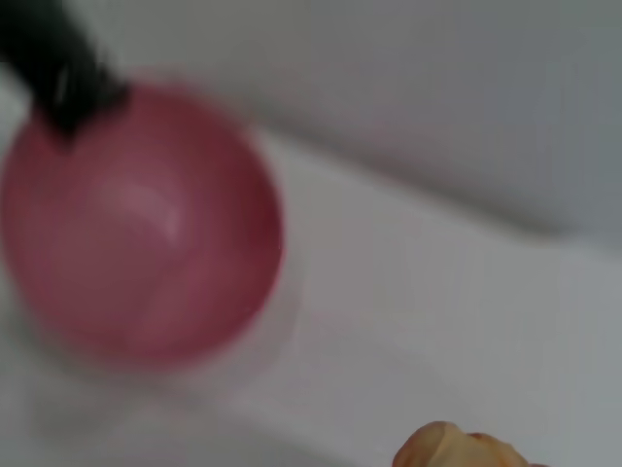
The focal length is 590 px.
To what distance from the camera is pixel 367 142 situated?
1.729 ft

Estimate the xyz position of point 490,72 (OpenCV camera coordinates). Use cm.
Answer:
(12.8, -12.1, 44.1)

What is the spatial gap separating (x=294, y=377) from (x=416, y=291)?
0.390 feet

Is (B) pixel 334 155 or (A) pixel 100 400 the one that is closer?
(A) pixel 100 400

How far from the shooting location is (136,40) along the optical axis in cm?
53.8

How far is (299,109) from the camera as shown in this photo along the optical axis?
527 millimetres

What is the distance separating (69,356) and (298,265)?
6.60 inches

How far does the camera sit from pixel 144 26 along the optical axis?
52.4 cm

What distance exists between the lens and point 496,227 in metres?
0.506

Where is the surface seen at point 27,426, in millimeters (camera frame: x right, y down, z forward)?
(-164, 109, 337)

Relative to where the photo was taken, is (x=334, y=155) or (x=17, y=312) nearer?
(x=17, y=312)

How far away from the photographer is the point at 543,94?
1.441 feet

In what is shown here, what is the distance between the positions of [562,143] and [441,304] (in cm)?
15.8

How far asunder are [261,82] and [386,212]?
16.0 cm

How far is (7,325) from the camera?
0.374 m

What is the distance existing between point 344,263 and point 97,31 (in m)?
0.319

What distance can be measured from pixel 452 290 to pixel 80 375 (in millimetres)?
267

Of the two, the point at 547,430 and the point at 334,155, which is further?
the point at 334,155

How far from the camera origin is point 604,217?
0.496 meters

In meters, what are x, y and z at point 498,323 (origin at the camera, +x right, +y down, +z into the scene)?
(0.134, 0.066, 0.439)

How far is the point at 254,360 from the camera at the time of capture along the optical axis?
38.9cm
